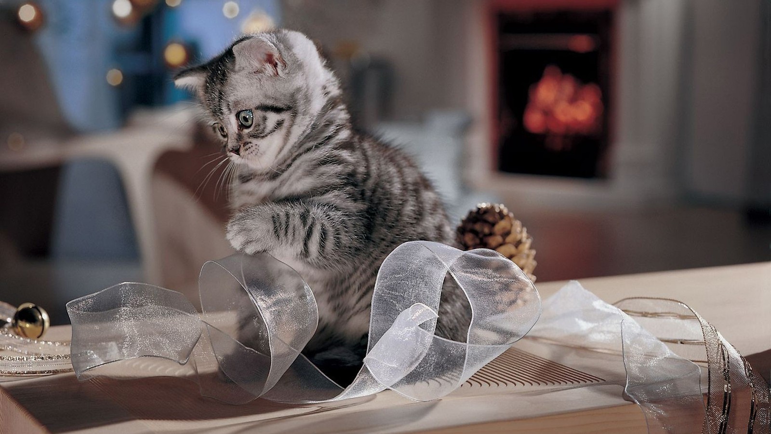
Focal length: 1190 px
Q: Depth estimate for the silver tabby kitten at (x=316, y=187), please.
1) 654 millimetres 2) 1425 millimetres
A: 1
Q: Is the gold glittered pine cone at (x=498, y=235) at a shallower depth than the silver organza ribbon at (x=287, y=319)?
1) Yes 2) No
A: 2
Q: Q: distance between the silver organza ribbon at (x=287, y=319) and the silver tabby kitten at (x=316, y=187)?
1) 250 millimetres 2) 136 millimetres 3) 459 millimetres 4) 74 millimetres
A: 4
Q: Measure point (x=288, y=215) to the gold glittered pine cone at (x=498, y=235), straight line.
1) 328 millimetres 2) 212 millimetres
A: 2
